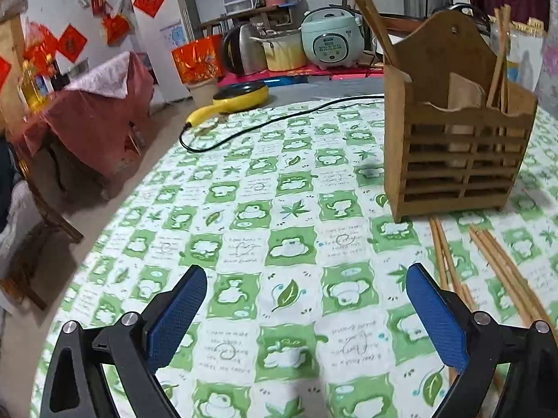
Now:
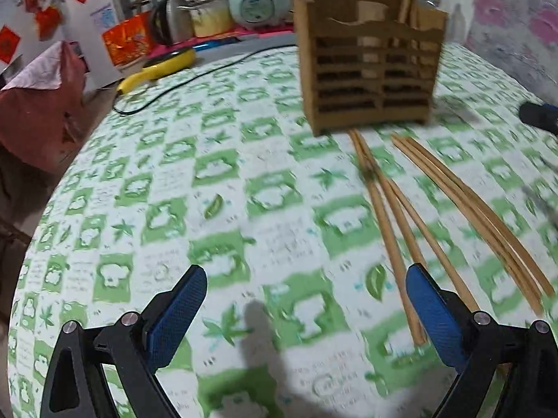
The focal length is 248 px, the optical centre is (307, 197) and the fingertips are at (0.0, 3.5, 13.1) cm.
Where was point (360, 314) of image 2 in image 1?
[411, 417]
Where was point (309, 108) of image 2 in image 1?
[393, 192]
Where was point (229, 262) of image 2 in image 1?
[299, 356]
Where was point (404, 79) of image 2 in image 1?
[490, 168]
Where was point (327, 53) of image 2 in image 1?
[420, 140]
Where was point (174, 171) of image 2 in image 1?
[247, 241]
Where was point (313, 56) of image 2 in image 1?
[405, 143]
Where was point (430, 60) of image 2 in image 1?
[515, 147]
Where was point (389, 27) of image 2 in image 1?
[483, 114]
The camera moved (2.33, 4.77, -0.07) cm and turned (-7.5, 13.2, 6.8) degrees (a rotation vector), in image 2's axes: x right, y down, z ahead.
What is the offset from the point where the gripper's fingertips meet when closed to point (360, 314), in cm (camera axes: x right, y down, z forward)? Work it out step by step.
Match in image 1: (411, 417)
Lens distortion: too large to triangulate
Depth ≈ 12.9 cm
Right of the camera ≈ 3.0 cm
Down from the camera ≈ 6.7 cm
From the fingertips = (right, down, depth) − fingertips = (3.0, 6.7, 12.9) − (0.0, 3.5, 13.1) = (3.0, 3.2, -0.2) cm
Between the fingers? no
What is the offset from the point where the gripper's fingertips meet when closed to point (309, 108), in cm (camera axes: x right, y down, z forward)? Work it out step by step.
Match in image 1: (393, 192)
Lens distortion: too large to triangulate
Depth ≈ 24.2 cm
Right of the camera ≈ 0.2 cm
Down from the camera ≈ -9.1 cm
From the fingertips = (right, down, depth) − fingertips = (0.2, -9.1, 24.2) − (0.0, 3.5, 13.1) = (0.2, -12.6, 11.1) cm
Between the fingers? no
